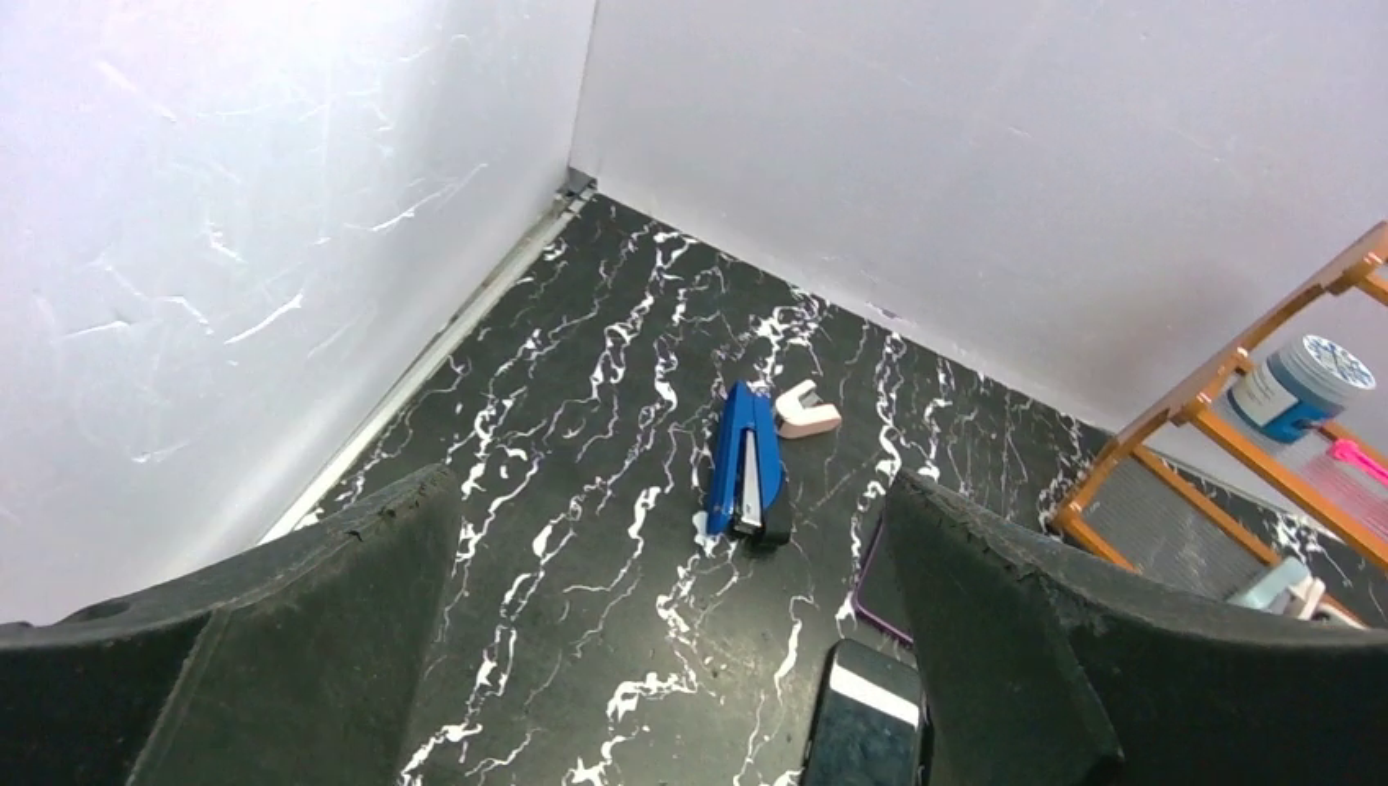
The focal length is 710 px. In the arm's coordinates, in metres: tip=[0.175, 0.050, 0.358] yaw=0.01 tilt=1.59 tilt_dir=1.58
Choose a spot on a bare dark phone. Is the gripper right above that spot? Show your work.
Bare dark phone: at (869, 724)
Where the gripper would land: below the picture
Offset right in the picture ≈ 0.238 m
Offset up in the picture ≈ 0.064 m
Picture right, in the arm's axes = (cos(yaw), sin(yaw)) = (cos(0.01), sin(0.01)) = (1.000, 0.010)
Picture up, in the arm's axes = (-sin(yaw), cos(yaw)) = (-0.010, 1.000)
Move = offset right × picture right + offset up × picture up = 0.238 × (1.000, 0.010) + 0.064 × (-0.010, 1.000) = (0.237, 0.066) m
Target = tip + move = (0.175, 0.050) + (0.237, 0.066) = (0.412, 0.116) m
Distance to move = √(0.237² + 0.066²) = 0.246 m
Lined up (within 0.02 m)? 0.246 ≥ 0.02, so no
